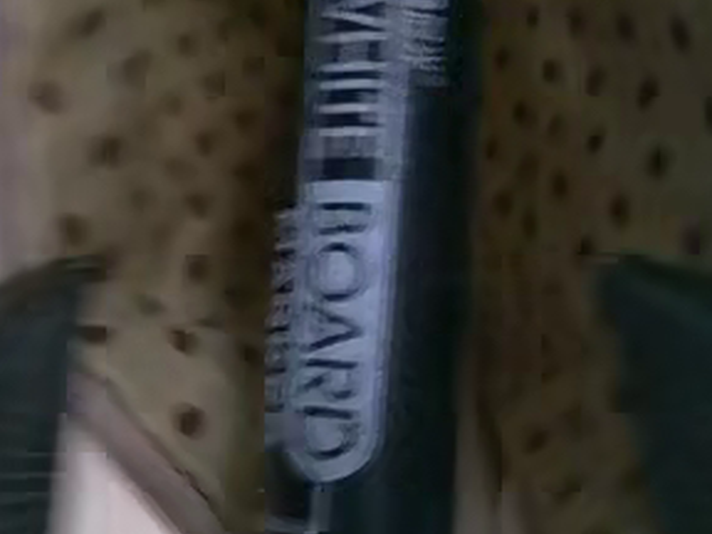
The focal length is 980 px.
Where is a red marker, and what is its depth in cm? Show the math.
Pixel: (364, 238)
Edge pixels: (298, 183), (471, 192)
Size in pixels = sqrt((471 - 298)^2 + (192 - 183)^2) = 173 px
Real size ≈ 2.1 cm
Depth = focal length * real size / size in pixels = 980 * 2.1 / 173 = 11.9 cm
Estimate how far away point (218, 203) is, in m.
0.144
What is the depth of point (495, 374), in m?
0.131
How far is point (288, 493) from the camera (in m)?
0.113
